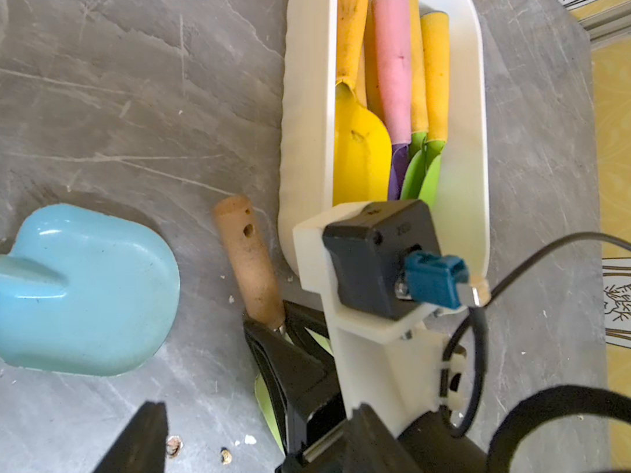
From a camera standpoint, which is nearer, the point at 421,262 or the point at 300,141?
the point at 421,262

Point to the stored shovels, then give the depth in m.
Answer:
(359, 149), 0.245 m

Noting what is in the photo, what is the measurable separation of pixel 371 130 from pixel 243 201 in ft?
0.302

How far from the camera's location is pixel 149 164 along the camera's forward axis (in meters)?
0.212

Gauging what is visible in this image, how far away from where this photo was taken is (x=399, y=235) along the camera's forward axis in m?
0.142

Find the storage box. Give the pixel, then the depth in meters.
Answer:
(297, 107), 0.249 meters

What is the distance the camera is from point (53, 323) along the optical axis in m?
0.176

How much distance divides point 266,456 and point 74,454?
119 mm

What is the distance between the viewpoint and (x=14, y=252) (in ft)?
0.529

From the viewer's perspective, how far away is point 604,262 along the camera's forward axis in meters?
0.715

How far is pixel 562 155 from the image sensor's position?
0.591 meters

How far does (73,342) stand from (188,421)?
81 millimetres

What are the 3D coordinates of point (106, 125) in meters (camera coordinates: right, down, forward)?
(-0.116, -0.058, 0.197)

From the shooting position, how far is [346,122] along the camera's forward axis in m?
0.244

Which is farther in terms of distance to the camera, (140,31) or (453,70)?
(453,70)

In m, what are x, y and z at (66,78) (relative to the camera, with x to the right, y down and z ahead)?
(-0.133, -0.079, 0.183)

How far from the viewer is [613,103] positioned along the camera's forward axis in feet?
2.375

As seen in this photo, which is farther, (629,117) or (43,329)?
(629,117)

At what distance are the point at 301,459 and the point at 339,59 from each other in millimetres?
211
